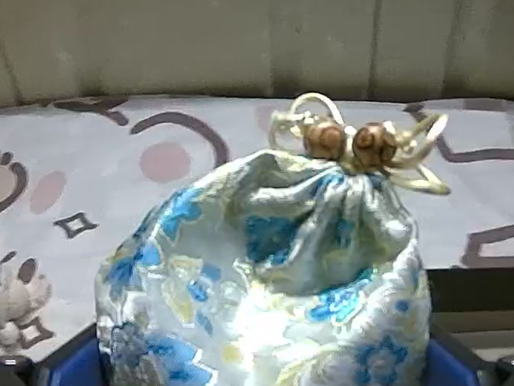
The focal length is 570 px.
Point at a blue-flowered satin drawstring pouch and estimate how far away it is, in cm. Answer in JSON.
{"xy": [263, 308], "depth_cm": 12.1}
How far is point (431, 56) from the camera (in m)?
0.494
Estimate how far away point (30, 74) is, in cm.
51.9
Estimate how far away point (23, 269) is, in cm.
40.8
